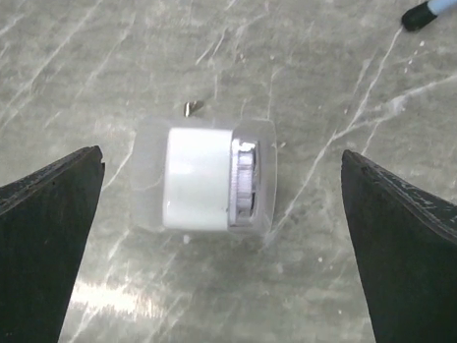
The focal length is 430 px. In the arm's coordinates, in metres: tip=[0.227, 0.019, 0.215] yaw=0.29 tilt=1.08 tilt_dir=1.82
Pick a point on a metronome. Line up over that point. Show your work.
Metronome: pixel (204, 179)
Where the gripper would land: (219, 160)
Gap right in the picture ≈ -0.005 m
Gap up in the picture ≈ -0.007 m
Picture right, in the arm's axes = (cos(yaw), sin(yaw)) = (cos(0.29), sin(0.29)) = (0.958, 0.286)
Picture up, in the arm's axes = (-sin(yaw), cos(yaw)) = (-0.286, 0.958)
Move = gap right × picture right + gap up × picture up = -0.005 × (0.958, 0.286) + (-0.007) × (-0.286, 0.958) = (-0.003, -0.008) m
New position = tip + move = (0.227, 0.019) + (-0.003, -0.008) = (0.224, 0.011) m
Distance to move = √((-0.003)² + (-0.008)²) = 0.009 m
Lined up before moving (within 0.02 m)? 0.009 < 0.02, so yes
